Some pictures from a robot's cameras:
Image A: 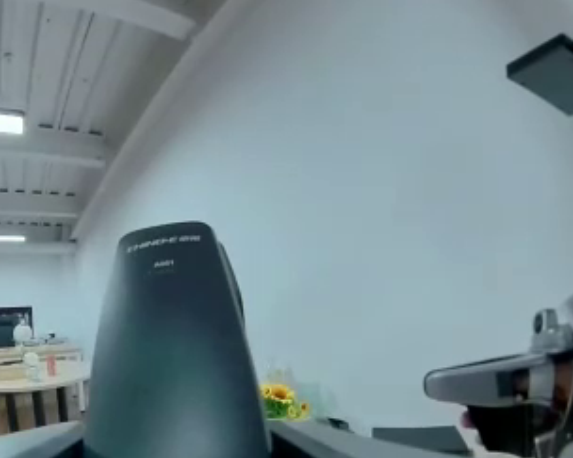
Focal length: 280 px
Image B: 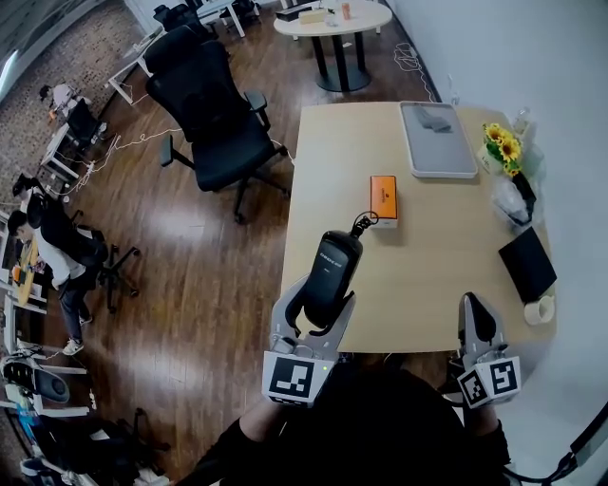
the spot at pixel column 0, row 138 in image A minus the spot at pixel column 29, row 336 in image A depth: 0.5 m
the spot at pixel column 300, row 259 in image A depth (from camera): 1.1 m
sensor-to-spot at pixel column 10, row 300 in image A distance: 2.9 m
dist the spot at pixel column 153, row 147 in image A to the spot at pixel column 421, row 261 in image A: 2.0 m
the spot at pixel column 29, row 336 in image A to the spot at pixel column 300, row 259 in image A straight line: 1.9 m
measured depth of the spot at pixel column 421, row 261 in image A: 0.8 m
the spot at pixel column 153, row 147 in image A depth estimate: 2.1 m
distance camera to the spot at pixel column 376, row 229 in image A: 0.9 m
